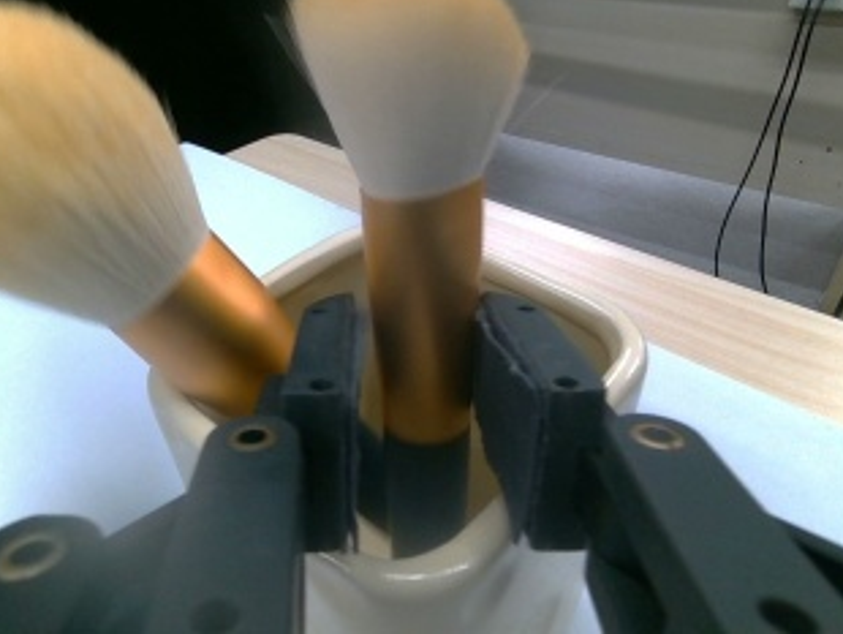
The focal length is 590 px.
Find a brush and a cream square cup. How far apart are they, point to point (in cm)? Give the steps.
Brush: at (12, 131), depth ≈ 8.1 cm
Cream square cup: at (485, 586), depth ≈ 7.7 cm
Offset in the image plane ≈ 8.9 cm
Depth offset = 8.1 − 7.7 = 0.4 cm
Distance = √(offset in the image plane² + depth offset²) = √(8.9² + 0.4²) = 8.9 cm
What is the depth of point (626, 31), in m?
1.184
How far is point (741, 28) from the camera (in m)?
1.056
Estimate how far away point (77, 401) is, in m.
0.268
